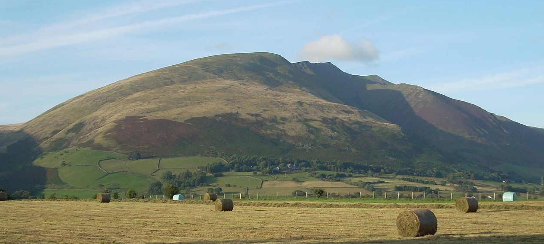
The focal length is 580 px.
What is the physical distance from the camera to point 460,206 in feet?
133

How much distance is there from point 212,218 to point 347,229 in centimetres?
1187

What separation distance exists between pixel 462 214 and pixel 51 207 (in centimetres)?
3265

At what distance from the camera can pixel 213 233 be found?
2734 centimetres

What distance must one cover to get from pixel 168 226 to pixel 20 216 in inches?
552

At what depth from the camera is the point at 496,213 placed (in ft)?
128

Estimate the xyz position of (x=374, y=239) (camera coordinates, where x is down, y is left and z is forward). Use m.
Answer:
(4.99, -4.36, 24.69)

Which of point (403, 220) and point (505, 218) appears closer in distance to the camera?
point (403, 220)

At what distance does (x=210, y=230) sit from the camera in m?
28.9

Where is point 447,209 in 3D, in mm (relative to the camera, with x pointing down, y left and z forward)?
(6656, -13444, 44211)

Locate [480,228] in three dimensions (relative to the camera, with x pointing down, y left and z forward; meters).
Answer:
(5.28, -10.39, 28.78)

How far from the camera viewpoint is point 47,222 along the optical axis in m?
33.5

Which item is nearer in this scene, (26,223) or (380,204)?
(26,223)

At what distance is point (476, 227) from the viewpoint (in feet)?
96.0

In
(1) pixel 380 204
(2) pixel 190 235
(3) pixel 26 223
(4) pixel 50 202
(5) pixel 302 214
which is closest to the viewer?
(2) pixel 190 235

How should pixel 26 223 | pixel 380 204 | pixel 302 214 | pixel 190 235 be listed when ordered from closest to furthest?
pixel 190 235, pixel 26 223, pixel 302 214, pixel 380 204

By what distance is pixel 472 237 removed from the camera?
24579 millimetres

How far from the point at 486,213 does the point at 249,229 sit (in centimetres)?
1825

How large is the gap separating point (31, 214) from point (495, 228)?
98.1 feet

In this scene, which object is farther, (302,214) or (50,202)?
(50,202)

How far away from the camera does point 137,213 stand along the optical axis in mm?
41764

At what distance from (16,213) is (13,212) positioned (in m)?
1.80

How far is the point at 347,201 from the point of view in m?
56.6
